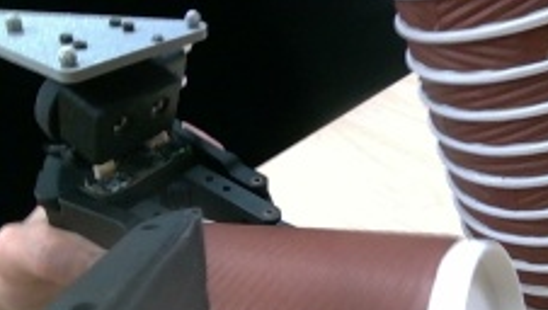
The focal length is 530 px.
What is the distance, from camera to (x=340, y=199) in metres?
0.47

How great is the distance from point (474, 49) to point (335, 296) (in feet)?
0.29

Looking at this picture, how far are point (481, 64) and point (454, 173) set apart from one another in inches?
2.15

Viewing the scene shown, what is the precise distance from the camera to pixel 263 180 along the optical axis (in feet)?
0.81

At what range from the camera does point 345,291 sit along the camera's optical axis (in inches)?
5.44

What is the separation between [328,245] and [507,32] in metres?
0.08

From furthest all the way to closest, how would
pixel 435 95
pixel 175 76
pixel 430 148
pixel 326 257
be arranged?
pixel 430 148 > pixel 175 76 > pixel 435 95 > pixel 326 257

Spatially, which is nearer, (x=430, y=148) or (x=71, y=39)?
(x=71, y=39)

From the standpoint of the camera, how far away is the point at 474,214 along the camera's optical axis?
20.2cm

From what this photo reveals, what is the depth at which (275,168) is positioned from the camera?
0.59 m

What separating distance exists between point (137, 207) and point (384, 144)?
1.122ft

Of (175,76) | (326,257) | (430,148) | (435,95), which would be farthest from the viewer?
(430,148)

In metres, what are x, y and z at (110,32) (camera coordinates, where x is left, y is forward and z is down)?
(0.063, 0.224, -0.047)

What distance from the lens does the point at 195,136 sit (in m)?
0.26

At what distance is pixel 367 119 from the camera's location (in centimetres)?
58.7

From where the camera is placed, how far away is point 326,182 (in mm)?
509

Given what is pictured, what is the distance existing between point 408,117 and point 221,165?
0.34 metres

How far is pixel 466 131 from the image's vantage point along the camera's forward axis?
0.590ft

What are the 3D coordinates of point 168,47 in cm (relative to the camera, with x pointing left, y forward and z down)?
(4.1, 22.4, -4.2)

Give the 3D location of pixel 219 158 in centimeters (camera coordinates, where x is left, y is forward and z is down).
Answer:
(2.4, 25.1, 0.2)

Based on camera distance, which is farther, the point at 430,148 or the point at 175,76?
the point at 430,148

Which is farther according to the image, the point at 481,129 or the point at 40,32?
the point at 40,32

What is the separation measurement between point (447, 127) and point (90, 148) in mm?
139
